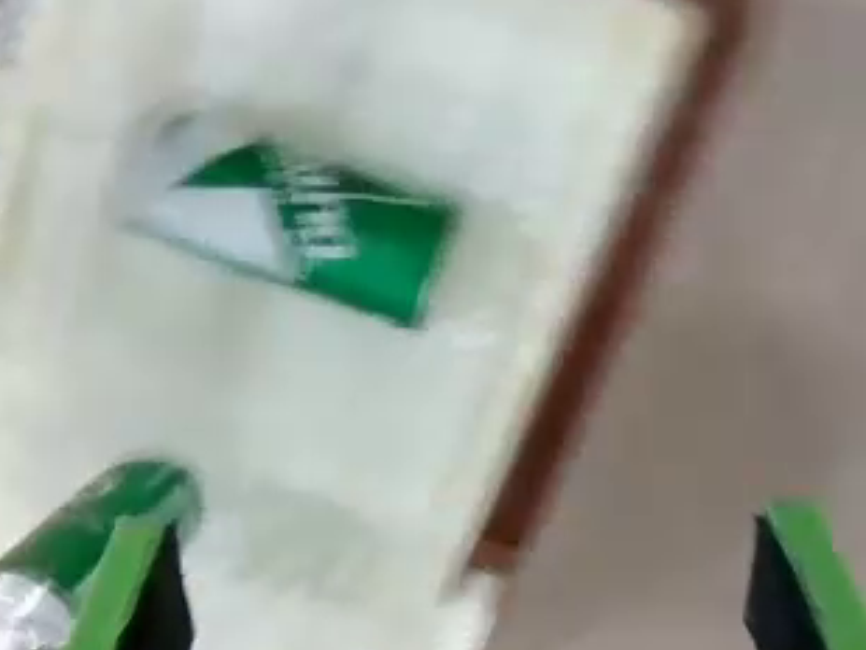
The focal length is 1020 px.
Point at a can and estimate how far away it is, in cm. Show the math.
Location: (214, 189)
Edge pixels: (132, 158), (437, 269)
Apparent size = √((437 - 132)² + (269 - 158)²) = 325 px
Physical size ≈ 12.3 cm
Distance = focal length · physical size / apparent size = 1020 · 12.3 / 325 = 38.6 cm
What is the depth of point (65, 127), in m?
0.418
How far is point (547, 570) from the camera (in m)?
0.436
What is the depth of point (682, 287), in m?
0.407
